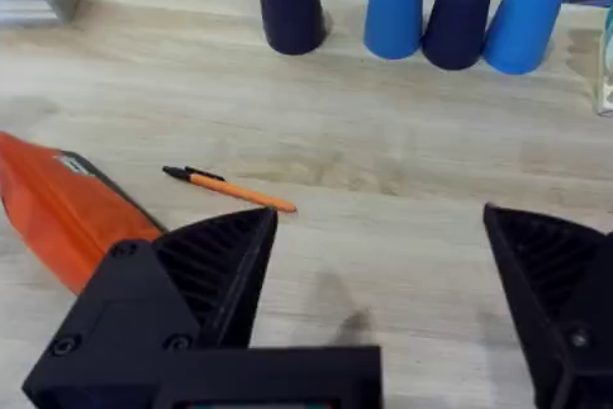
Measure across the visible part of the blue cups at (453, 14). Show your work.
Actual span ≈ 6.0 cm
Edges: (433, 9), (485, 24)
Span in pixels = √((485 - 433)² + (24 - 9)²) = 54 px
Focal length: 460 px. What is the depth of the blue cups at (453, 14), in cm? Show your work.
Distance from the camera = focal length · actual span / span in pixels = 460 · 6.0 / 54 = 51.1 cm
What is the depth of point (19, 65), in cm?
54.9
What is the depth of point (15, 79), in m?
0.540
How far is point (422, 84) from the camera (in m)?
0.553
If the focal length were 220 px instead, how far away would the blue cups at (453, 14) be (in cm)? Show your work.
Distance from the camera = focal length · actual span / span in pixels = 220 · 6.0 / 54 = 24.4 cm
